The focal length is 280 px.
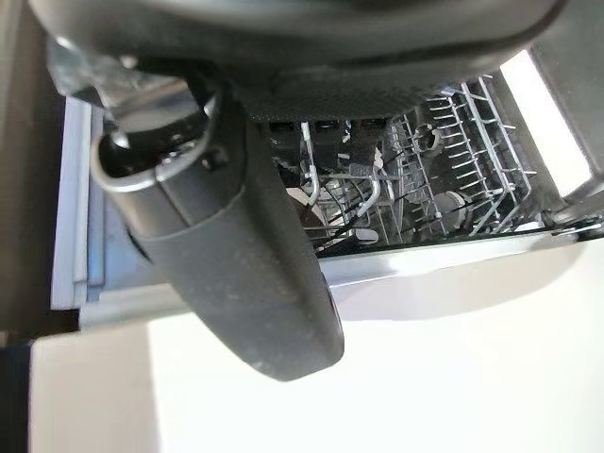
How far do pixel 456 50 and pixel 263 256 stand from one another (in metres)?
0.053

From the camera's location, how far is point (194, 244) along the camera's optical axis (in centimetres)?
5.8

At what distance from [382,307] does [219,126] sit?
0.163 meters

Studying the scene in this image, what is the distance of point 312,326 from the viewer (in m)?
0.082

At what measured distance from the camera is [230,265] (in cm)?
6.3

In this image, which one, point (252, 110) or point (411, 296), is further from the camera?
point (411, 296)

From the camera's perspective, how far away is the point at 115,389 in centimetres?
10.6

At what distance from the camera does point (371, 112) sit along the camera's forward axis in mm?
69

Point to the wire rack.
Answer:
[444, 161]

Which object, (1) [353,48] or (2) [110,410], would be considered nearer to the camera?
(1) [353,48]

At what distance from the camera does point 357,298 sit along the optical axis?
0.578ft

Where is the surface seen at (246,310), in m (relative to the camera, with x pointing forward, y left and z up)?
(0.072, 0.014, -0.019)

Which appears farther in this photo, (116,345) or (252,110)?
(116,345)

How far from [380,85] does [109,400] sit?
13.4 centimetres

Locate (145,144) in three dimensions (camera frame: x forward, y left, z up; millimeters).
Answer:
(52, 28, 17)

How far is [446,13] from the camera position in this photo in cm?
4.5

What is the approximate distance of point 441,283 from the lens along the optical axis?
218 millimetres

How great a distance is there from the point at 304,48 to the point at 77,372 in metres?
0.128
